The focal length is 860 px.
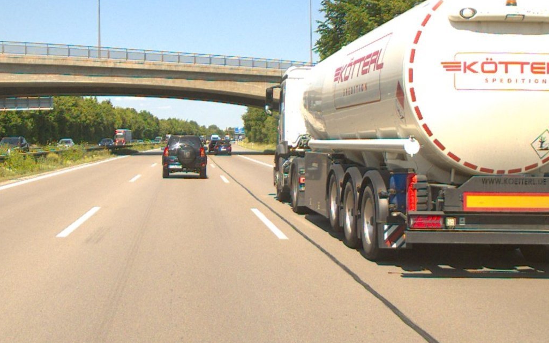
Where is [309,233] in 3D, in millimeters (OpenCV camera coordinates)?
(599, 993, 14882)

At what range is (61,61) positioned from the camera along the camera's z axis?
71.9m

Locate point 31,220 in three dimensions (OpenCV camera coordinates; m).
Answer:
(-4.59, 0.90, 16.08)

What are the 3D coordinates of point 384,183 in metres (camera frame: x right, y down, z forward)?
(1.36, 0.14, 10.95)

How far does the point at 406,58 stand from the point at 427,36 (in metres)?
0.63

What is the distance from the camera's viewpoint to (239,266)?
10686mm

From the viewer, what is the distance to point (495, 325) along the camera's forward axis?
24.9ft

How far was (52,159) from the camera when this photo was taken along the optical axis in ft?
151

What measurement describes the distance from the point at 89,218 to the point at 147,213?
1447 mm

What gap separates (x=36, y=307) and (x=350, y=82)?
6859mm

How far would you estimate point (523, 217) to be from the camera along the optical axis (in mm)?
9047

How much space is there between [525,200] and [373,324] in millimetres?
2300

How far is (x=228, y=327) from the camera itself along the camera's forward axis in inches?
284

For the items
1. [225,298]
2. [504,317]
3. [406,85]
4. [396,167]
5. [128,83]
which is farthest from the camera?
[128,83]

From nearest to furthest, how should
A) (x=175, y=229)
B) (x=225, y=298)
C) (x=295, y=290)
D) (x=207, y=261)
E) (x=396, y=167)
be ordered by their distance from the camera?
(x=225, y=298)
(x=295, y=290)
(x=207, y=261)
(x=396, y=167)
(x=175, y=229)

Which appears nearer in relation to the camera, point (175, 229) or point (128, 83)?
point (175, 229)

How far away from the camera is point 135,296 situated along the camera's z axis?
27.9 ft

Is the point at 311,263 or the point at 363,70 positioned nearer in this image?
the point at 311,263

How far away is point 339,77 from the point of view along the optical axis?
1423 cm

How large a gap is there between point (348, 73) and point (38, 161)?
34245 millimetres

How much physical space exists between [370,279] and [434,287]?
0.77 meters

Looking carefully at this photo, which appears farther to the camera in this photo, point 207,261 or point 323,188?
point 323,188

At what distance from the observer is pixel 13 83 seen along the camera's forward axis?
6941 centimetres
